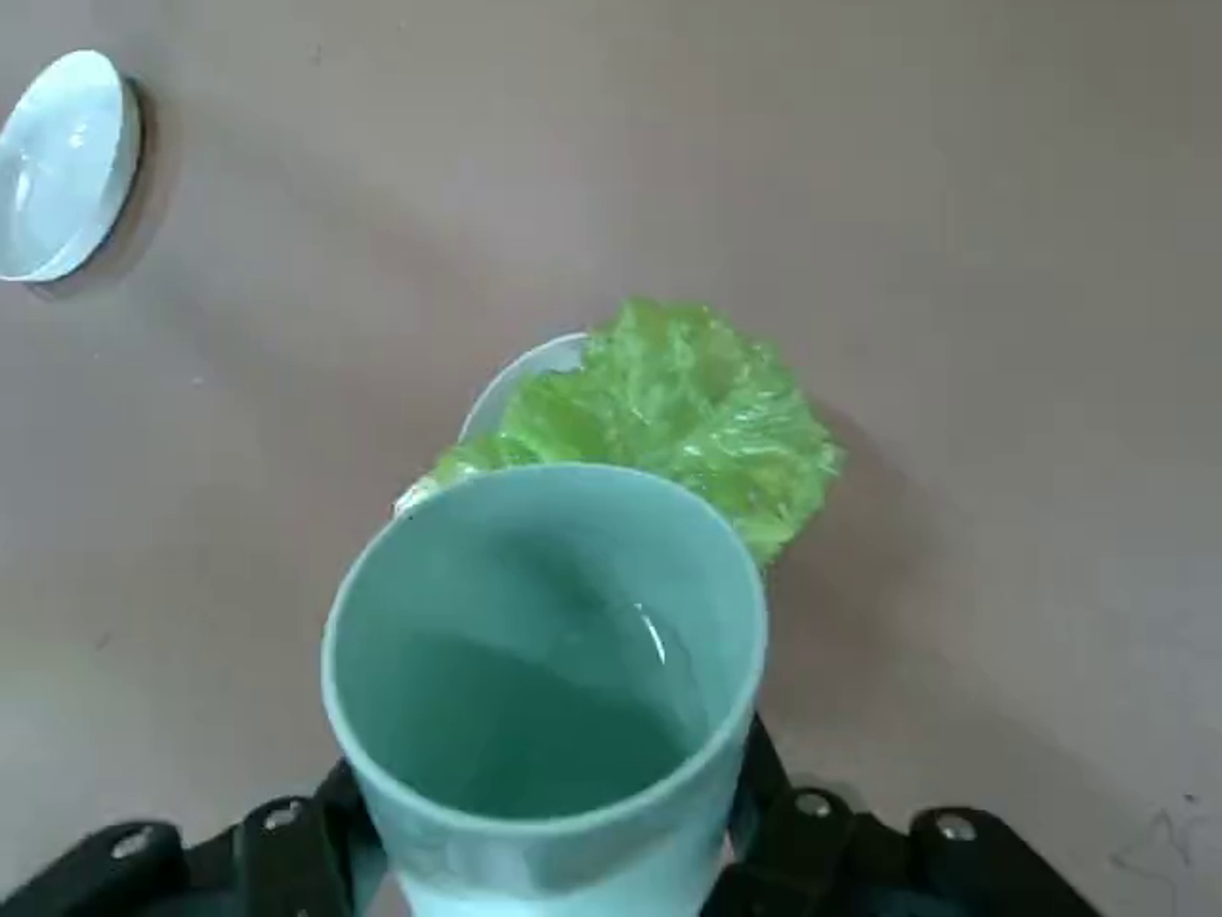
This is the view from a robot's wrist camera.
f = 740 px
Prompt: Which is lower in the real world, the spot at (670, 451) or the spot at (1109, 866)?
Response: the spot at (1109, 866)

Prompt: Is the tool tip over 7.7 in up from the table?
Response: no

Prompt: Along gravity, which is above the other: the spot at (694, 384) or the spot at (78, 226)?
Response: the spot at (694, 384)

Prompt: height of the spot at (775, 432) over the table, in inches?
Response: 2.4 in

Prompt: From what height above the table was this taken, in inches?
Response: 11.4 in

